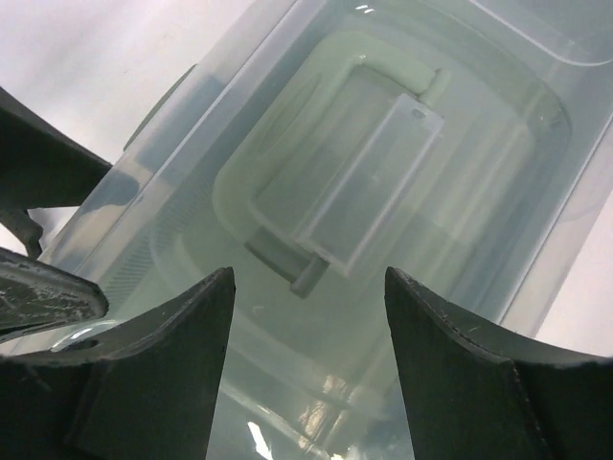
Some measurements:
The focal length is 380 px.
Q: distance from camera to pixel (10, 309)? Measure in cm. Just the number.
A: 12.8
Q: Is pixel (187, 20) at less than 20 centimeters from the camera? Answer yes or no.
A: No
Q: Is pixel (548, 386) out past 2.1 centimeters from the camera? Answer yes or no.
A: Yes
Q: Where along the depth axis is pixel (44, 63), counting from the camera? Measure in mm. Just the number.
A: 382
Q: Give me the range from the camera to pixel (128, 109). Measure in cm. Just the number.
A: 38.1
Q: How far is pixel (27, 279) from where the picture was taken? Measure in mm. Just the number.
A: 125
